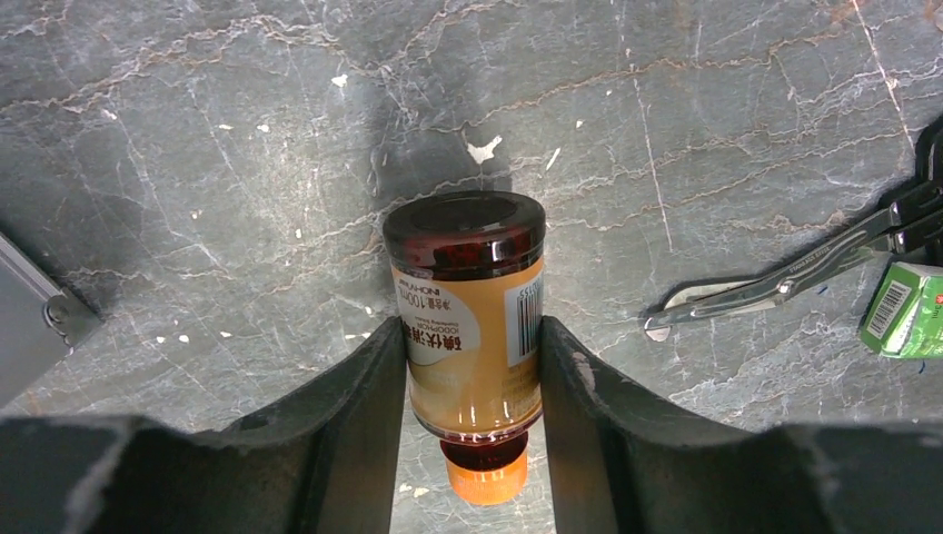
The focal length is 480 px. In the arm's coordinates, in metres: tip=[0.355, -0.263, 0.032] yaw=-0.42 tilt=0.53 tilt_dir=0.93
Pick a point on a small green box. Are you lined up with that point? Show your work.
Small green box: pixel (902, 328)
Where the gripper would land: (472, 328)
Error right in the image ≈ 0.163 m
Error up in the image ≈ -0.016 m
Image right, in the arm's axes = (cos(yaw), sin(yaw)) = (cos(-0.42), sin(-0.42)) = (0.913, -0.408)
Image up, in the arm's axes = (-sin(yaw), cos(yaw)) = (0.408, 0.913)
Move = error right × image right + error up × image up = 0.163 × (0.913, -0.408) + (-0.016) × (0.408, 0.913) = (0.142, -0.081) m
New position = tip + move = (0.355, -0.263) + (0.142, -0.081) = (0.497, -0.344) m
Length of the move = √(0.142² + (-0.081)²) = 0.163 m
Lined up (within 0.02 m)? 0.163 ≥ 0.02, so no
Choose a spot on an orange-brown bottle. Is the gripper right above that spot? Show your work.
Orange-brown bottle: pixel (463, 238)
Where the gripper would land: (472, 328)
Error right in the image ≈ -0.004 m
Error up in the image ≈ 0.036 m
Image right, in the arm's axes = (cos(yaw), sin(yaw)) = (cos(-0.42), sin(-0.42)) = (0.913, -0.408)
Image up, in the arm's axes = (-sin(yaw), cos(yaw)) = (0.408, 0.913)
Move = error right × image right + error up × image up = -0.004 × (0.913, -0.408) + 0.036 × (0.408, 0.913) = (0.011, 0.035) m
New position = tip + move = (0.355, -0.263) + (0.011, 0.035) = (0.366, -0.228) m
Length of the move = √(0.011² + 0.035²) = 0.037 m
Lined up (within 0.02 m)? 0.037 ≥ 0.02, so no
